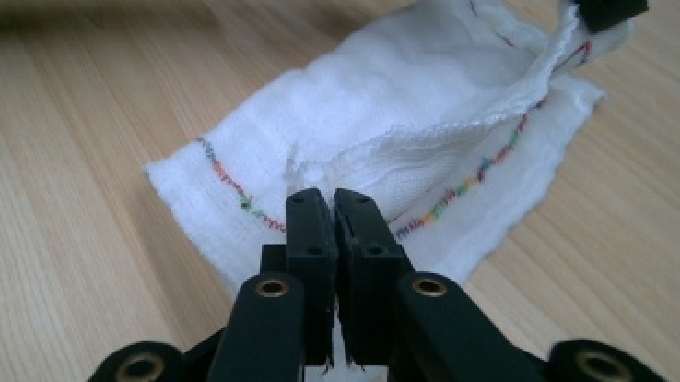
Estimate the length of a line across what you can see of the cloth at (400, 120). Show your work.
Physical span ≈ 14.0 cm
Edge pixels: (346, 39), (489, 250)
Span in the image = √((489 - 346)² + (250 - 39)²) = 255 px
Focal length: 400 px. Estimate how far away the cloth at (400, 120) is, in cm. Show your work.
Distance from the camera = focal length × physical span / span in the image = 400 × 14.0 / 255 = 22.0 cm
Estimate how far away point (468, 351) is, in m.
0.05
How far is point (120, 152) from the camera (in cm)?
19.1
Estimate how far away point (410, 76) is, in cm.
22.5
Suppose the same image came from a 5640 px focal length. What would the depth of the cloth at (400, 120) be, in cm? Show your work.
Distance from the camera = focal length × physical span / span in the image = 5640 × 14.0 / 255 = 309.6 cm
